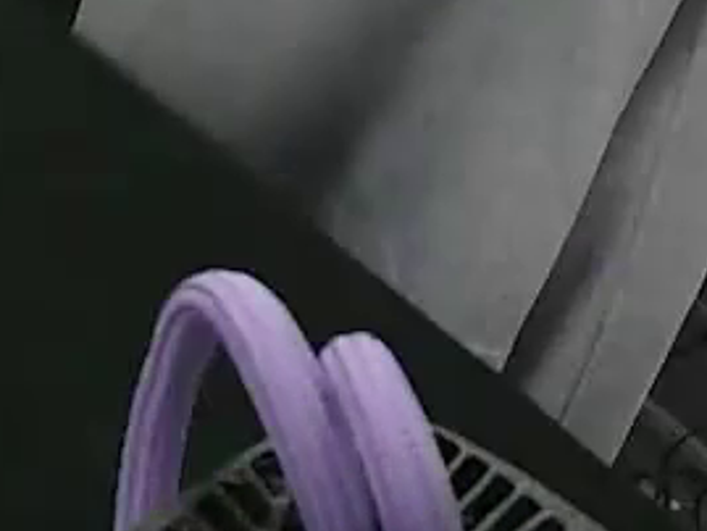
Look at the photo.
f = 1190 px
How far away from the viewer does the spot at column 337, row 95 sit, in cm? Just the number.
63
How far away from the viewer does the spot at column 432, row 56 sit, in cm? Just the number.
60
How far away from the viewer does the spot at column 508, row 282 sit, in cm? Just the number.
62
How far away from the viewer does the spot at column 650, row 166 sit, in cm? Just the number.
62
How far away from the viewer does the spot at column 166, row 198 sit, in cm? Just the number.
51
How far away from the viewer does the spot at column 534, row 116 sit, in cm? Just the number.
58
